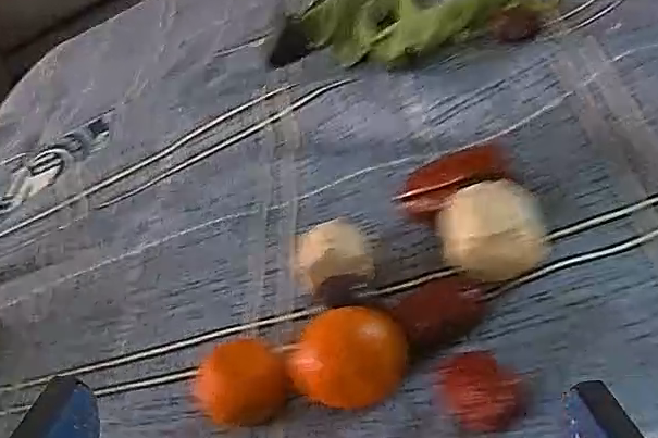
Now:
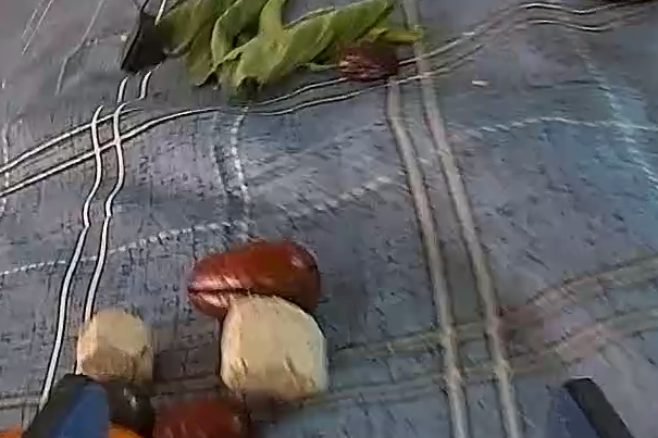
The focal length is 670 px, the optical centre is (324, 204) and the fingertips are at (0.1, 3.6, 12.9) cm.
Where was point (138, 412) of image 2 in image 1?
[373, 300]
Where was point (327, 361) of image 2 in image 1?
[546, 230]
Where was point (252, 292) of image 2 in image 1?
[472, 182]
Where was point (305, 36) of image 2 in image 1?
[451, 11]
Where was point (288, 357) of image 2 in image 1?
[517, 222]
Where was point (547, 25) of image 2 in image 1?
out of view
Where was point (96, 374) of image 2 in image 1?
[323, 277]
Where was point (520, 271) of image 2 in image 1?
out of view
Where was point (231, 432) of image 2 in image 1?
[464, 305]
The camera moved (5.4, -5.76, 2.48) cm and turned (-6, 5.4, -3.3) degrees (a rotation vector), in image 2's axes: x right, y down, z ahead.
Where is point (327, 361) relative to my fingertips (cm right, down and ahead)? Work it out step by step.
In image 1: (546, 230)
Lens distortion: small
Without the rotation = (546, 230) rotated by (6, -5.4, 3.3) degrees = (478, 171)
Shift in y = 171 - 361 = -190 px
Pixels from centre = 171 - 204 = -33 px
Depth = (focal length * move down - pixels from centre * move ahead) / shift = (670 * (-5.76) - (-33) * 2.48) / (-190) = (-3859.2 - (-81.84)) / (-190) = -3777.36 / (-190) = 19.9 cm
Right of the camera = (x - centre x) * depth / focal length = (327 - 324) * 19.9 / 670 = 0.1 cm
Down from the camera = (y - centre y) * depth / focal length = (361 - 204) * 19.9 / 670 = 4.7 cm
From the fingertips = (right, down, depth) - fingertips = (0.1, 4.7, 19.9) - (0.1, 3.6, 12.9) = (0.0, 1.1, 7.0) cm
Between the fingers? no
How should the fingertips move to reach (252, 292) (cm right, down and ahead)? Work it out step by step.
In image 1: (472, 182)
Lens distortion: small
Without the rotation = (472, 182) rotated by (6, -5.4, 3.3) degrees = (411, 119)
Shift in y = 119 - 292 = -173 px
Pixels from centre = 119 - 204 = -85 px
Depth = (focal length * move down - pixels from centre * move ahead) / shift = (670 * (-5.76) - (-85) * 2.48) / (-173) = (-3859.2 - (-210.8)) / (-173) = -3648.4 / (-173) = 21.1 cm
Right of the camera = (x - centre x) * depth / focal length = (252 - 324) * 21.1 / 670 = -2.3 cm
Down from the camera = (y - centre y) * depth / focal length = (292 - 204) * 21.1 / 670 = 2.8 cm
From the fingertips = (right, down, depth) - fingertips = (-2.3, 2.8, 21.1) - (0.1, 3.6, 12.9) = (-2.4, -0.8, 8.2) cm
Between the fingers? no
